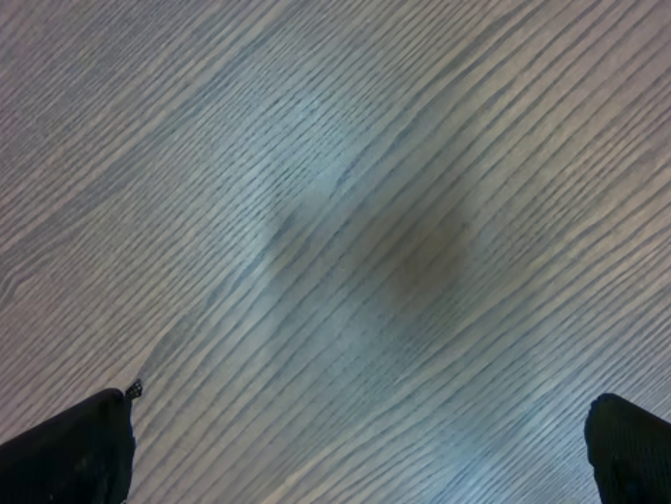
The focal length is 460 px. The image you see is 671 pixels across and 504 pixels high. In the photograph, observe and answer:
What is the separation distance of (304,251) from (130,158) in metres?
0.113

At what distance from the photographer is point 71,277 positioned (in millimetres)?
281

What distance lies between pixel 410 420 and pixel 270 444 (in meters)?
0.089

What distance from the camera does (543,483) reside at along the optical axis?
0.922ft

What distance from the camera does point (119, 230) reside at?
0.905 feet

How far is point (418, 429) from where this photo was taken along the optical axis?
0.281 metres

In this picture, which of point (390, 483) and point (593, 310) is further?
point (390, 483)

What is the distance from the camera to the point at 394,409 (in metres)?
0.280

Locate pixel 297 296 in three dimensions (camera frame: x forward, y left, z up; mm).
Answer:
(275, 22, -26)

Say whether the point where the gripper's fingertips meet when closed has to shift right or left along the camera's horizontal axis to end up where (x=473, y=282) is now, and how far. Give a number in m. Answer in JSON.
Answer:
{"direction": "right", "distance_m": 0.076}

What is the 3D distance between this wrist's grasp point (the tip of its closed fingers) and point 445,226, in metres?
0.186

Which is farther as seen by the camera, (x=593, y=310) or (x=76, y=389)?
(x=76, y=389)

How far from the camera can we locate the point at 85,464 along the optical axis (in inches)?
3.06

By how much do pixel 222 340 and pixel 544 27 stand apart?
26.2cm

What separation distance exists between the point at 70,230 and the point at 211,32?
141 millimetres

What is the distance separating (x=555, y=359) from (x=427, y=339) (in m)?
0.081

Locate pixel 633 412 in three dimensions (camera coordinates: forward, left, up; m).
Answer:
(0.080, -0.055, -0.030)

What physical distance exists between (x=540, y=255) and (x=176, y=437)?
250 millimetres

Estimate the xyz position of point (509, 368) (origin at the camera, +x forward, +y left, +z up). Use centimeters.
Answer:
(27.3, -10.8, -7.2)

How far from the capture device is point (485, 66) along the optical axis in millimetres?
252

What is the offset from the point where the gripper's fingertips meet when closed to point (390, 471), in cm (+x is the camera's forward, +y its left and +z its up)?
(19.1, -2.8, -10.4)

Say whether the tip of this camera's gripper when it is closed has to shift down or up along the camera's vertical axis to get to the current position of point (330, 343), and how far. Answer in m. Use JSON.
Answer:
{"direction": "down", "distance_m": 0.021}

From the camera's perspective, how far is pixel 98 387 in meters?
0.289

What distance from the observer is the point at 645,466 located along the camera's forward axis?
0.248 ft
